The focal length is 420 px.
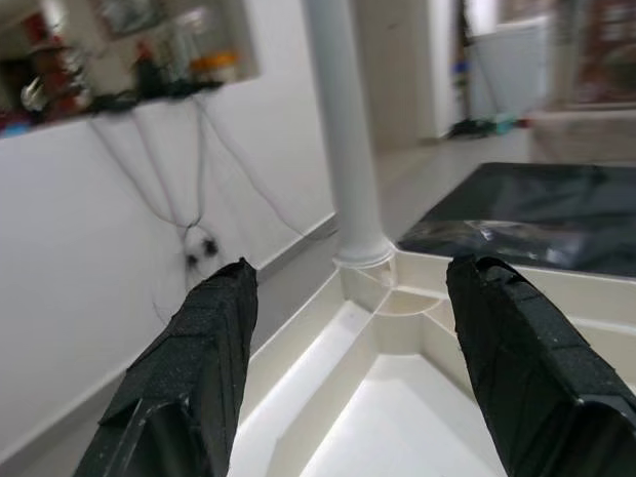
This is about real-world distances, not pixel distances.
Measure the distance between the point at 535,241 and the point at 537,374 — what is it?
359 millimetres

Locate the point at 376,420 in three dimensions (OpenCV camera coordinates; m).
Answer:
(0.033, 0.101, 0.232)

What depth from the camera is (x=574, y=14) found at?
774mm

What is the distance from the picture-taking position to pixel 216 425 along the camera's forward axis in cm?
6.9

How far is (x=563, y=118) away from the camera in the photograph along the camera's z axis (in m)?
0.80

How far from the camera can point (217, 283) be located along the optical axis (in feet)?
0.28

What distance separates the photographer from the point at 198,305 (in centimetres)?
7.6

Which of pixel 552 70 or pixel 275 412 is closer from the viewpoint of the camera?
pixel 275 412

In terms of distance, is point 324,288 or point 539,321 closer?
point 539,321

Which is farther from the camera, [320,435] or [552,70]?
[552,70]

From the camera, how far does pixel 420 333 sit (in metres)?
0.26

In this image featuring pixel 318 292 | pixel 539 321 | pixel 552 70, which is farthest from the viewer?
pixel 552 70

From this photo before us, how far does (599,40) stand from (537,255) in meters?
0.65

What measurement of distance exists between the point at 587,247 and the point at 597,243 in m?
0.01

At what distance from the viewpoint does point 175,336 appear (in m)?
0.07

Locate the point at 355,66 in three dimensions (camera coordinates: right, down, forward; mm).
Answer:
(25, -114, 275)

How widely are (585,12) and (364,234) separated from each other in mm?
755

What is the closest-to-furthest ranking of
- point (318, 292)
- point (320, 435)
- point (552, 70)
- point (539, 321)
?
point (539, 321)
point (320, 435)
point (318, 292)
point (552, 70)

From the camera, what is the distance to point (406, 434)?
0.22 m

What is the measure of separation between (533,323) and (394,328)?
0.21 m

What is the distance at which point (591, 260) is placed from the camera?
338 mm

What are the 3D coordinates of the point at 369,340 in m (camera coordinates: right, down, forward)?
(0.034, 0.066, 0.270)

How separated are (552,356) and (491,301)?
18 mm
